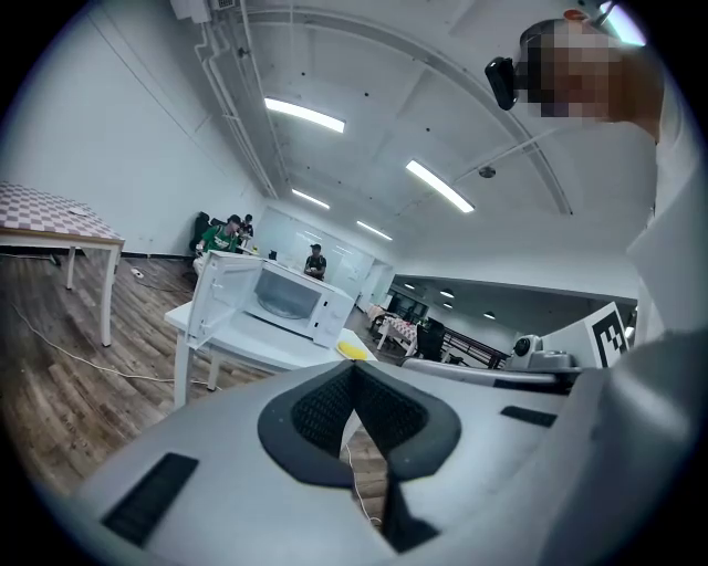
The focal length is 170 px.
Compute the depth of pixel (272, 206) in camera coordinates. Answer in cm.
Its depth is about 537.2 cm.
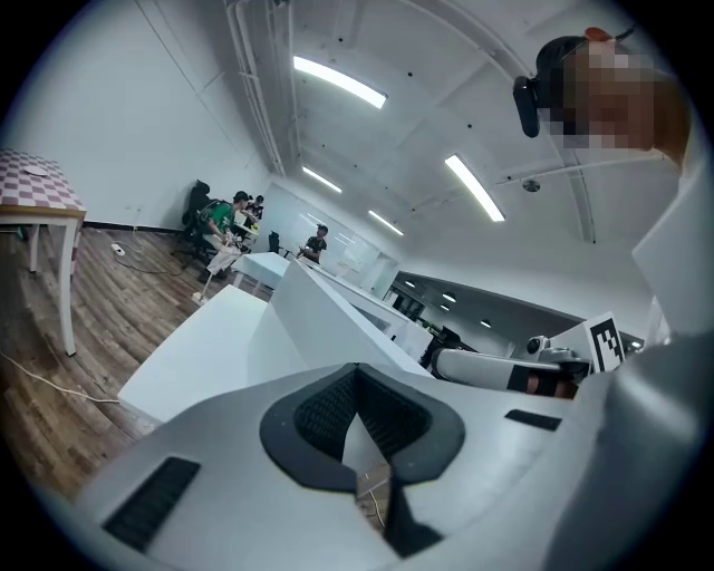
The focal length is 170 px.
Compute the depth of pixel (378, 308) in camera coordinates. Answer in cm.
Its depth is about 44.6 cm.
